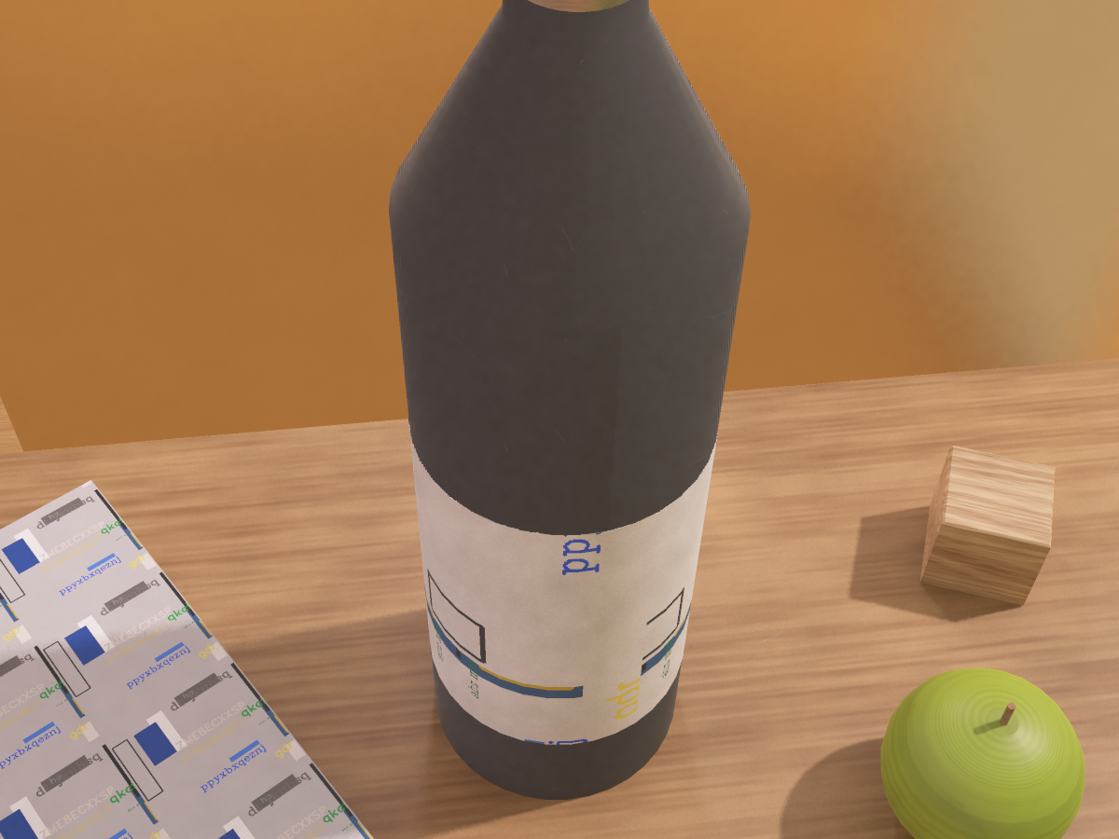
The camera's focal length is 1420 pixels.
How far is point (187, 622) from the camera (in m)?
0.52
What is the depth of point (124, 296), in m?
0.93
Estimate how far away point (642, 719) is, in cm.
47.3
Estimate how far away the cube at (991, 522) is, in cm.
54.4
